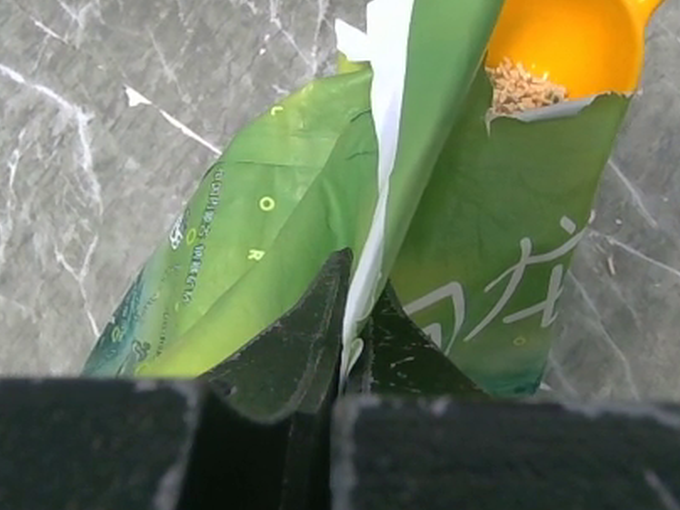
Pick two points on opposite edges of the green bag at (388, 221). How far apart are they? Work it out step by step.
Physical span ≈ 11.1 cm
Endpoints: (248, 127), (552, 332)
Span in the image = sqrt((552 - 248)^2 + (332 - 127)^2) = 367 px
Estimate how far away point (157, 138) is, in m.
0.418
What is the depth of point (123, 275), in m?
0.388
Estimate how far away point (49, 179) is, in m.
0.426
